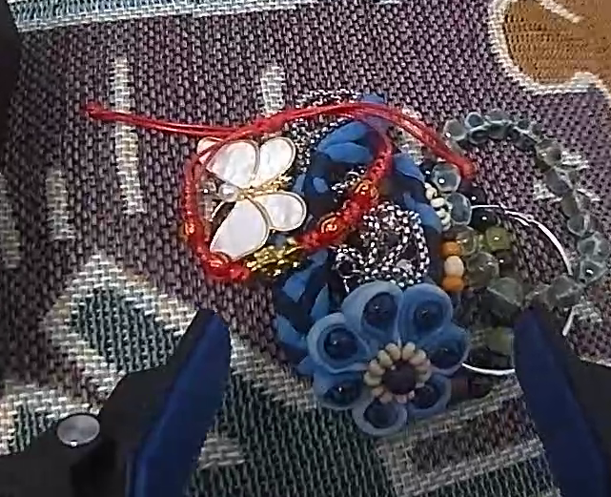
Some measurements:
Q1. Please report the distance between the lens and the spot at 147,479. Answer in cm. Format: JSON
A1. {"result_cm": 7.8}

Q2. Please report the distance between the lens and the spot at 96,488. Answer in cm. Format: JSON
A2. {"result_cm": 7.6}

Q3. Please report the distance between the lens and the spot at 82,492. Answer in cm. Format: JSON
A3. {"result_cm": 7.4}

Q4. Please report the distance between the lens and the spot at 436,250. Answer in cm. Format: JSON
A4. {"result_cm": 14.6}

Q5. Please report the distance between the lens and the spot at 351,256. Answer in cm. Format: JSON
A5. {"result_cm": 14.8}

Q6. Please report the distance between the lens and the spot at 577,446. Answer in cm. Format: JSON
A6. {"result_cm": 7.8}

